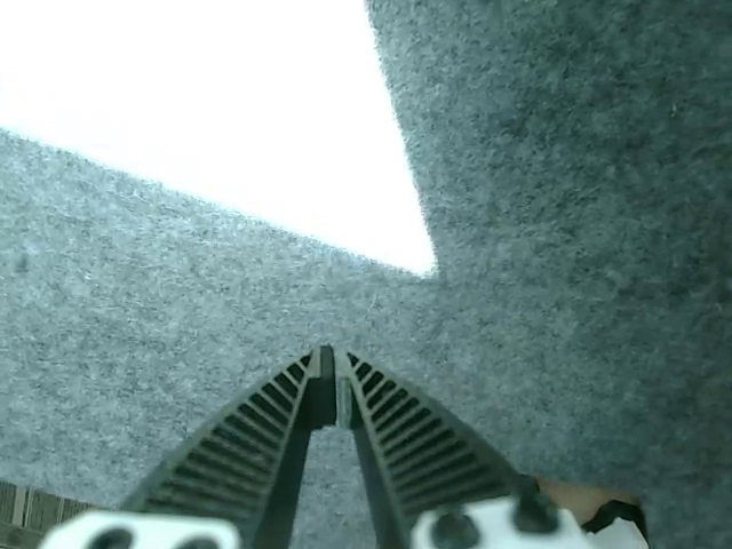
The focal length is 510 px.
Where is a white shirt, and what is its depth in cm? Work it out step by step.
Pixel: (230, 127)
Edges: (25, 137), (399, 137)
Span in the image = 399 - 25 = 374 px
Actual span ~ 14.5 cm
Depth = focal length * actual span / span in the image = 510 * 14.5 / 374 = 19.8 cm
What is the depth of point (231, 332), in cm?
22.7
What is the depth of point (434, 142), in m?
0.196
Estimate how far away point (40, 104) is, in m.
0.196
